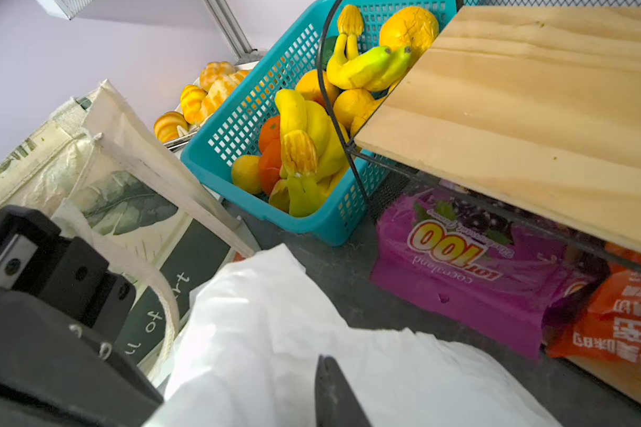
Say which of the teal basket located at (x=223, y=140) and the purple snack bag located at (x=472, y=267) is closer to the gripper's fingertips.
the purple snack bag
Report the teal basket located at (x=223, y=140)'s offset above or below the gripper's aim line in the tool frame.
10.4 cm down
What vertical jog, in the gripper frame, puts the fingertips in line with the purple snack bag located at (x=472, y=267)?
8.5 cm down
